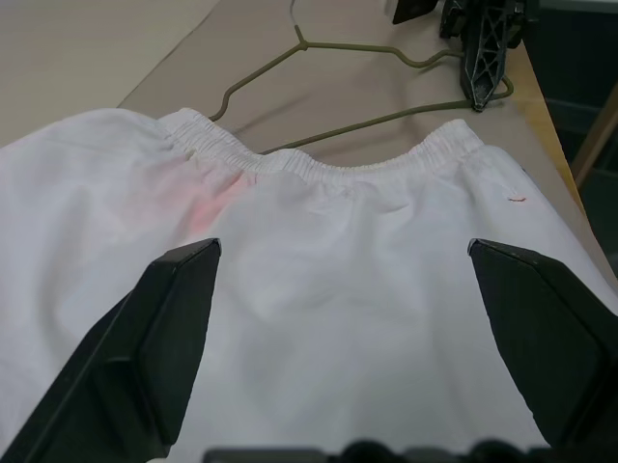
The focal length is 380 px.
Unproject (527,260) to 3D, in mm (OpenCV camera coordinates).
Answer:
(48, 6, 81)

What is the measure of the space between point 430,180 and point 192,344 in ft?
0.623

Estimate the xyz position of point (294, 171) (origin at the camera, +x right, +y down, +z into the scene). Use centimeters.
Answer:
(-0.8, -4.0, 24.2)

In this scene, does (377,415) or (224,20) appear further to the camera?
(224,20)

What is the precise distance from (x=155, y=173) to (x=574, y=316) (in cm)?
25.2

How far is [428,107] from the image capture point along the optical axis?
30.3 centimetres

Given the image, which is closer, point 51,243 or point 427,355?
point 427,355

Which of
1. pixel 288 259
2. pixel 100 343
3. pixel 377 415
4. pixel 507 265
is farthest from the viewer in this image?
pixel 288 259

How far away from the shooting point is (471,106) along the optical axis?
301 millimetres

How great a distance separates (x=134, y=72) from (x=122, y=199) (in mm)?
221

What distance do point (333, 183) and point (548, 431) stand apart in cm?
18.1

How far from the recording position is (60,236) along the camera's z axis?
23.5cm

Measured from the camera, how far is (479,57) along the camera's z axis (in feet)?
0.951

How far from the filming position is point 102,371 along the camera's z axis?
0.059 m

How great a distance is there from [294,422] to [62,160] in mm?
238

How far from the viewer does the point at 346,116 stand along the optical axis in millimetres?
307

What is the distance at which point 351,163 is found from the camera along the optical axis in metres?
0.270

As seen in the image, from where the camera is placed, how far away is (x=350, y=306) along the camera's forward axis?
18.7 centimetres

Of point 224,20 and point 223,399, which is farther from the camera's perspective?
point 224,20

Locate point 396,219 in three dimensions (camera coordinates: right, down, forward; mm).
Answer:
(51, -8, 218)

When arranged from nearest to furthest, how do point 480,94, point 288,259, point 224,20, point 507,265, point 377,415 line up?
point 507,265 < point 377,415 < point 288,259 < point 480,94 < point 224,20

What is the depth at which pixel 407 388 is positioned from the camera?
16.0 cm
